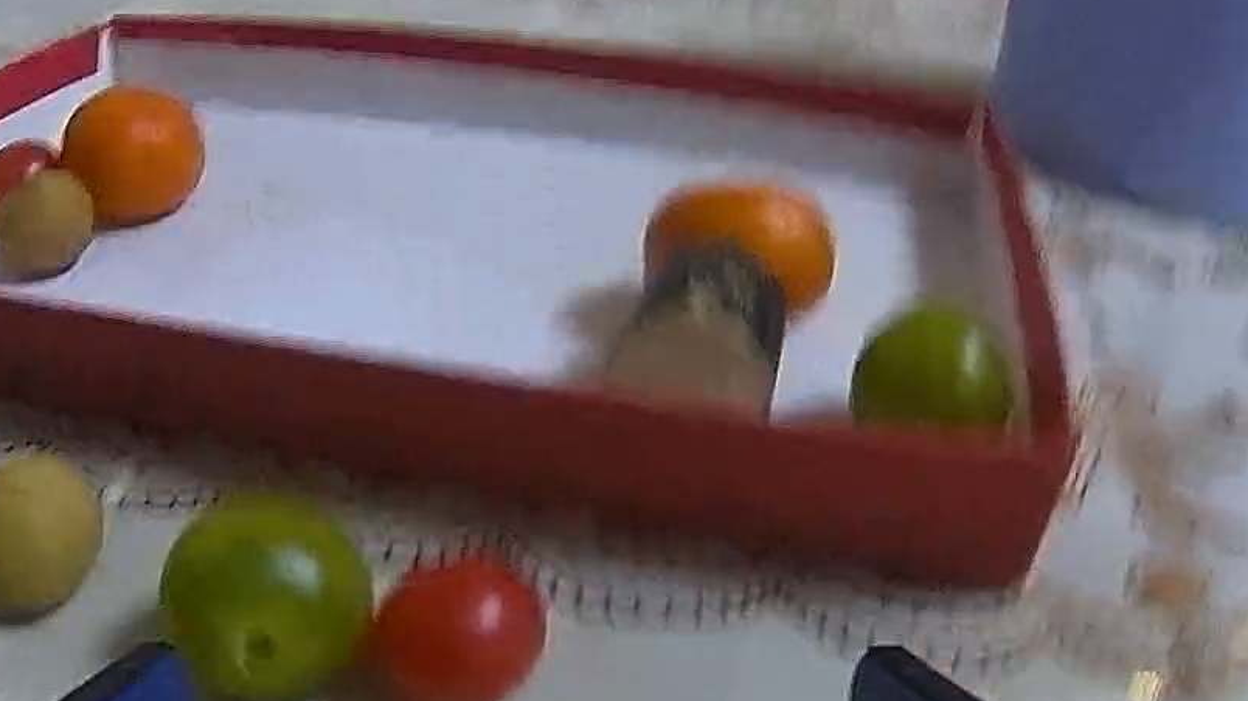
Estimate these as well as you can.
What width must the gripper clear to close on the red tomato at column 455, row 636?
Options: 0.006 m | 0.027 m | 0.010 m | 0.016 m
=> 0.027 m
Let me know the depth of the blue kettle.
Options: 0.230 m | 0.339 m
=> 0.339 m
